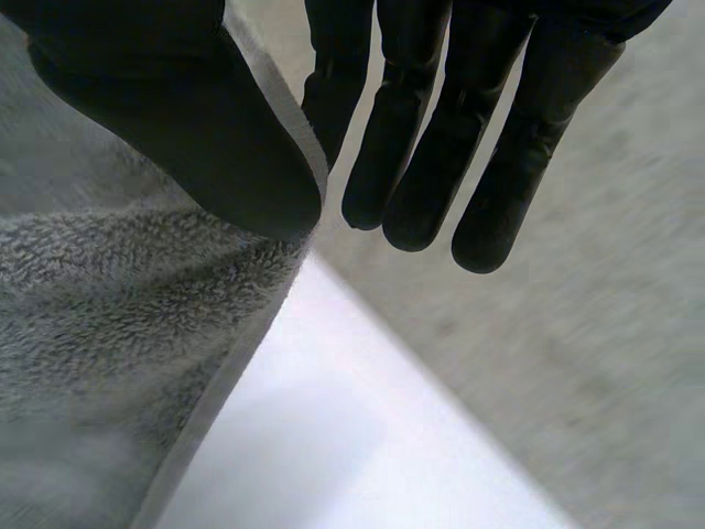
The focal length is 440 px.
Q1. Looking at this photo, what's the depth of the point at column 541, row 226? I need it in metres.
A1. It's 0.572 m away.

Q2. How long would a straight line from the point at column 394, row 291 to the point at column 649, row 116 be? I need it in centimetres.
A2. That's roughly 39.6 cm.

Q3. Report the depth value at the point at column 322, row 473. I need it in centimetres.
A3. Around 45.2 cm.

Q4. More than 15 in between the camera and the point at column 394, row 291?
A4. Yes

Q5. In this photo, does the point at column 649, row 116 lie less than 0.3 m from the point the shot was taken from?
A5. No

